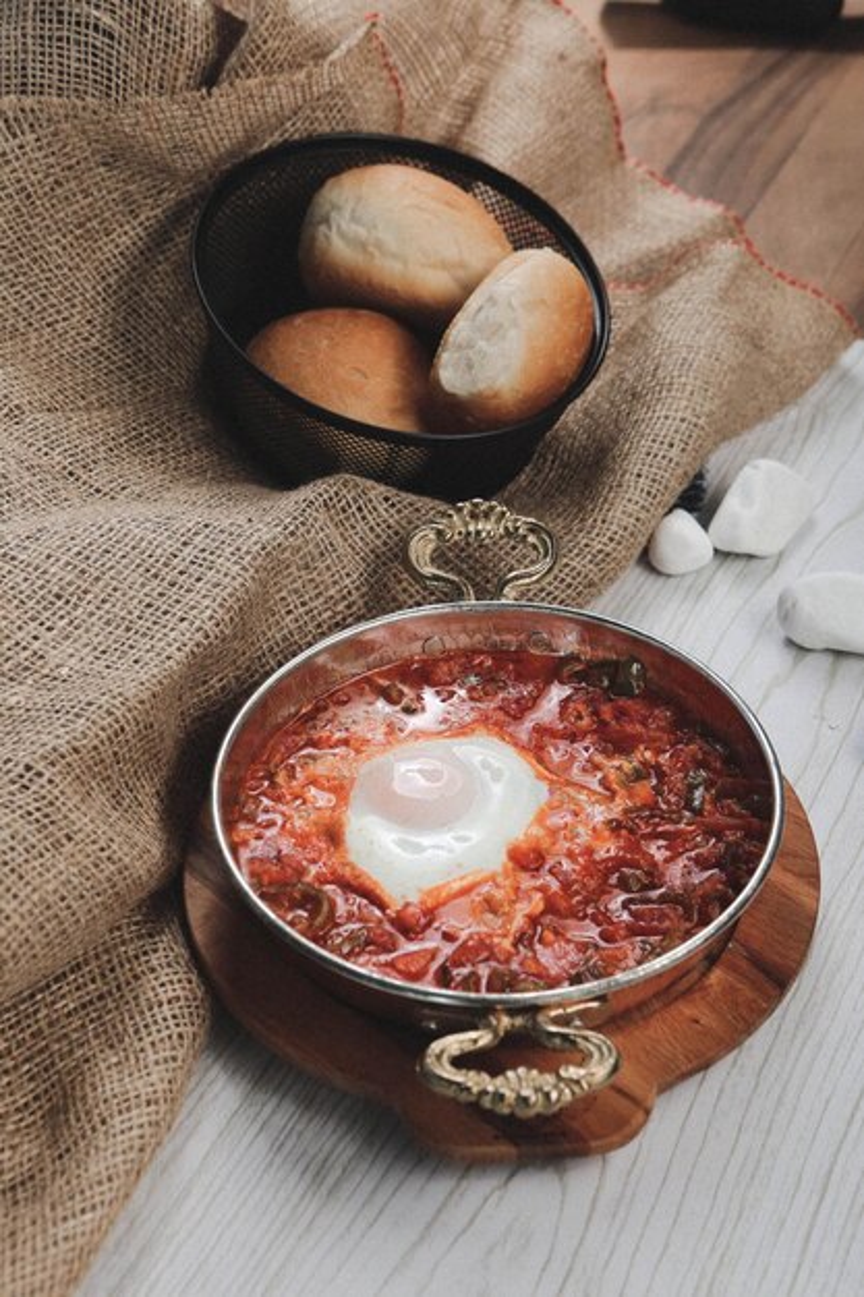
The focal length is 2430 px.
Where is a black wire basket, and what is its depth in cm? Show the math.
Pixel: (276, 289)
Endpoints: (214, 189), (521, 467)
Size in the image = √((521 - 214)² + (467 - 189)²) = 414 px
Physical size ≈ 17.2 cm
Depth = focal length × physical size / size in the image = 2430 × 17.2 / 414 = 101.0 cm
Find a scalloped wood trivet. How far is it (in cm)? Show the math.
Pixel: (396, 1049)
Endpoints: (241, 1018), (775, 1005)
Size in the image = √((775 - 241)² + (1018 - 1005)²) = 534 px
Physical size ≈ 17.6 cm
Depth = focal length × physical size / size in the image = 2430 × 17.6 / 534 = 80.1 cm
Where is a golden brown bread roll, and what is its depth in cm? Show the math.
Pixel: (398, 243)
Endpoints: (301, 235), (510, 251)
Size in the image = √((510 - 301)² + (251 - 235)²) = 210 px
Physical size ≈ 8.4 cm
Depth = focal length × physical size / size in the image = 2430 × 8.4 / 210 = 97.2 cm
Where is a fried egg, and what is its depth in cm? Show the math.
Pixel: (440, 811)
Endpoints: (347, 848), (533, 771)
Size in the image = √((533 - 347)² + (848 - 771)²) = 201 px
Physical size ≈ 6.8 cm
Depth = focal length × physical size / size in the image = 2430 × 6.8 / 201 = 82.2 cm
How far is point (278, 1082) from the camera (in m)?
0.81
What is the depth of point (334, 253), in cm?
97.9
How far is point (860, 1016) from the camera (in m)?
0.84
